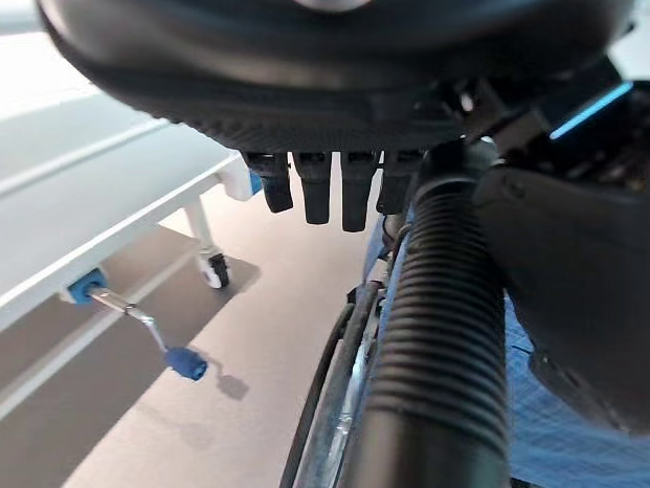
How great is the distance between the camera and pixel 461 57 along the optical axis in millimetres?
47

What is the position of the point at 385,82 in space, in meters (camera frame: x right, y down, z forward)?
(0.010, -0.026, 0.051)

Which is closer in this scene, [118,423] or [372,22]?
[372,22]

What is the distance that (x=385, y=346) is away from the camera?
0.190ft

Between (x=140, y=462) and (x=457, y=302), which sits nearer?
(x=457, y=302)

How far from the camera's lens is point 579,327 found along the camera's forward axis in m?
0.052

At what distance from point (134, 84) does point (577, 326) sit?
3.31 inches

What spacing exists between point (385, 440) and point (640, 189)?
5.4cm

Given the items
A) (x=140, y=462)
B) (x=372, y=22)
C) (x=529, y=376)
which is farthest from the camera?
(x=140, y=462)

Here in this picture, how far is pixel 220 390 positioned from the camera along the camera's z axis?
1.757ft

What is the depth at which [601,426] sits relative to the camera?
0.057 meters

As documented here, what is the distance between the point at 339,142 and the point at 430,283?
35 mm

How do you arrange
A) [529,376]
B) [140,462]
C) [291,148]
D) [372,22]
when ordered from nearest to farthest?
[372,22]
[291,148]
[529,376]
[140,462]

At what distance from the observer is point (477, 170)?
79mm

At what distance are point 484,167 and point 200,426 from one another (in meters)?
0.561

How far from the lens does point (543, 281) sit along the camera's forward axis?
0.178 feet

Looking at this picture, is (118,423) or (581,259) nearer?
(581,259)

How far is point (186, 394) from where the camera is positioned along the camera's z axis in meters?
0.527

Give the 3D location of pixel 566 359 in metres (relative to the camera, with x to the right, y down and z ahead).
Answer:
(0.046, 0.022, 0.057)

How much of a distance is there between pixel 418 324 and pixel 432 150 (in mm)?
55

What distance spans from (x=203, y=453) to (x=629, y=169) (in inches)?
22.35

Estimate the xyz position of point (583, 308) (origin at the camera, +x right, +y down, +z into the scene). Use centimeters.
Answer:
(4.3, 1.1, 5.0)

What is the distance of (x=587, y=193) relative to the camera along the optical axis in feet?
0.140
